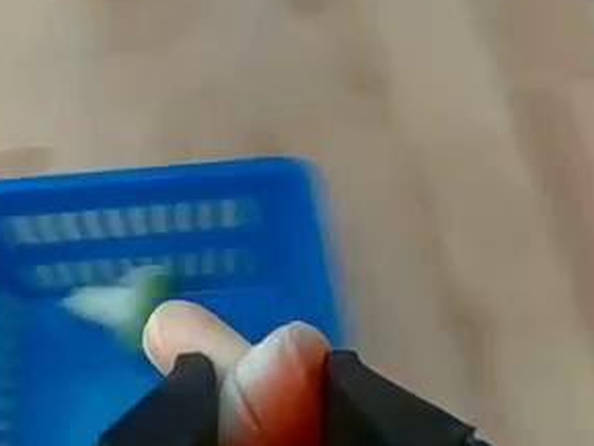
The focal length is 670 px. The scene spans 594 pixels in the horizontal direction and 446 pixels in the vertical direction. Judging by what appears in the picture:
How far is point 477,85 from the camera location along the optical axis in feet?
0.965

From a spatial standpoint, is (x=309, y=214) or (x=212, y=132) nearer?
(x=309, y=214)

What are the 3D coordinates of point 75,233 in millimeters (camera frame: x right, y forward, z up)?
(-69, 201, -3)

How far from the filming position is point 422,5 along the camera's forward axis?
0.316 meters

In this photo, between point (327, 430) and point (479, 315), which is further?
point (479, 315)

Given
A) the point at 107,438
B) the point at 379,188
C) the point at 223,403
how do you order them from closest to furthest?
the point at 107,438 → the point at 223,403 → the point at 379,188

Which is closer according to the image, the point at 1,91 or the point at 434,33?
the point at 1,91

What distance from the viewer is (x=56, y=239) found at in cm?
20.1

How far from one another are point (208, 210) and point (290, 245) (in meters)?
0.027

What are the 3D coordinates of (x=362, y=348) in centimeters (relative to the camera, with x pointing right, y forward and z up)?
(2.2, 23.0, -4.3)

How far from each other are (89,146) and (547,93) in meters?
0.189

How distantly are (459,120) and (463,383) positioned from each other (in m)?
0.111

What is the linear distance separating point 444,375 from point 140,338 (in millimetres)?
102

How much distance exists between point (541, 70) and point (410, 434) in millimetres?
256

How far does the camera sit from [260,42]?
298 millimetres

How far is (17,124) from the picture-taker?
26.7cm

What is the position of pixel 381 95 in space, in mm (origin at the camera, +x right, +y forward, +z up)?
(33, 288, 52)

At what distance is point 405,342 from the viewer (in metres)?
0.232

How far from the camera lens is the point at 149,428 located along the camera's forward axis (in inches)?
2.94

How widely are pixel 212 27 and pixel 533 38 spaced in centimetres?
13.9

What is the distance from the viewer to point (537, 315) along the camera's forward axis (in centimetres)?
24.2

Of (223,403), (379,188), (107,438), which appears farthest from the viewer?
(379,188)

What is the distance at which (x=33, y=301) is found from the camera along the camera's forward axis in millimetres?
220
